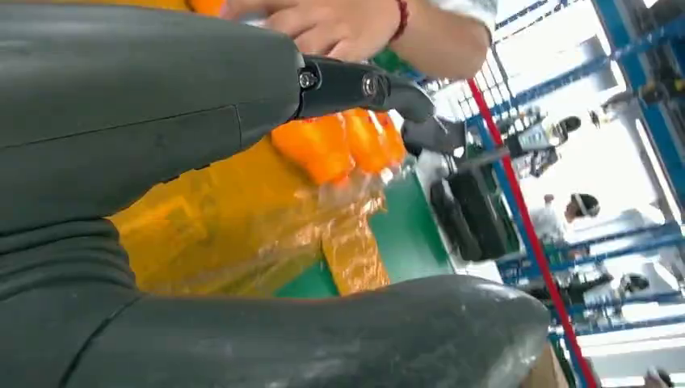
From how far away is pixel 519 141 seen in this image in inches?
76.08
